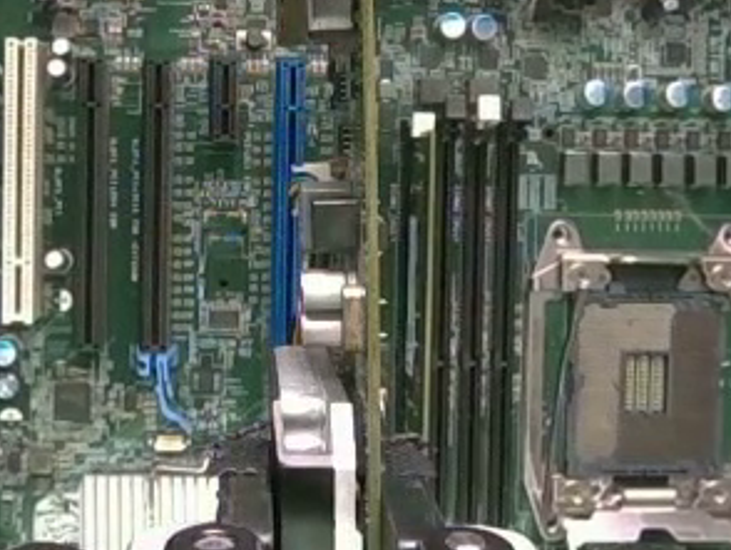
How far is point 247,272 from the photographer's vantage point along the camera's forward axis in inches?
12.06

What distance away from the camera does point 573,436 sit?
0.326 metres

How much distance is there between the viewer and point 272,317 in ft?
1.008

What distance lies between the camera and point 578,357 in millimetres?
324

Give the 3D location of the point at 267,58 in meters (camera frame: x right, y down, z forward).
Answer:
(-0.031, -0.067, 0.300)

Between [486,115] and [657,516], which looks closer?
[486,115]

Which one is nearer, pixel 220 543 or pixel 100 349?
pixel 220 543

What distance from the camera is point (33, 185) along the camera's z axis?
0.286 m

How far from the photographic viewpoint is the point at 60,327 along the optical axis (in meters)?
0.300

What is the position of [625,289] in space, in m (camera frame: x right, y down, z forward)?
(0.082, 0.004, 0.324)

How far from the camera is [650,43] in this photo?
31.6 centimetres

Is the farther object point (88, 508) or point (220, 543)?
point (88, 508)

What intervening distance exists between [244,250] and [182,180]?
0.029 m

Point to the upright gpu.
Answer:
(354, 190)

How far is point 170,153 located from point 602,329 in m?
0.148

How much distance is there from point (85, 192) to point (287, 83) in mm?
71

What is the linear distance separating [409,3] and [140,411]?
0.502 ft

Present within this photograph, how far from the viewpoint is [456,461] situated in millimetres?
322
